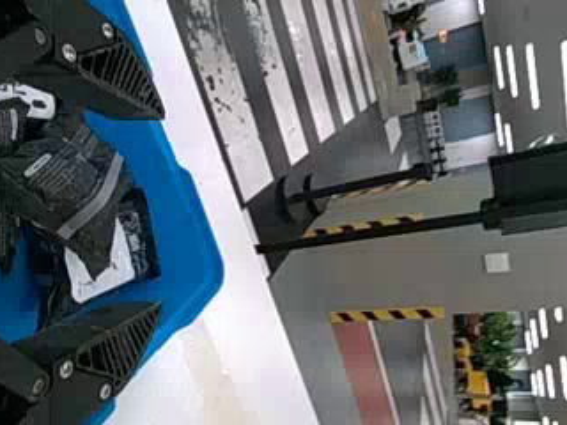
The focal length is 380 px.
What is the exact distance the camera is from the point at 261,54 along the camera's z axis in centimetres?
251.3

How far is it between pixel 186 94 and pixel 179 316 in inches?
12.05

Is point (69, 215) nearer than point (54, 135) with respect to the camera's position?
Yes

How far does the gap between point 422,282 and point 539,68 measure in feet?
19.931

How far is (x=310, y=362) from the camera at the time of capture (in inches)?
96.25

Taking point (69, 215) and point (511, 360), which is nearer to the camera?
point (69, 215)

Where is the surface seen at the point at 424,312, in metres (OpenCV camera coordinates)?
(0.945, 0.673, 2.537)

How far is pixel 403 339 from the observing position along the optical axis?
493.9cm

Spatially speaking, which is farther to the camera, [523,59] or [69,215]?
[523,59]

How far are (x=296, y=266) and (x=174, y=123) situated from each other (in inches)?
81.39

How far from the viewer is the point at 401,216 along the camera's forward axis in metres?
2.422

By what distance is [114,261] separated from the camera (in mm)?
310

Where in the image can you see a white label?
(107, 275)

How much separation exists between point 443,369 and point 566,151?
25.329ft

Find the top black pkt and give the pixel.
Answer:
[62, 177]

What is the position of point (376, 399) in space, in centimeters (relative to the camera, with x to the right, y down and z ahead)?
(87.3, 175.6, 355.5)

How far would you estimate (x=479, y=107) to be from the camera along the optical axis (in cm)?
1078.2

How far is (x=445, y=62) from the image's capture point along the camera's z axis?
10768 millimetres

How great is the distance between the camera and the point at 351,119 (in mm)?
4448
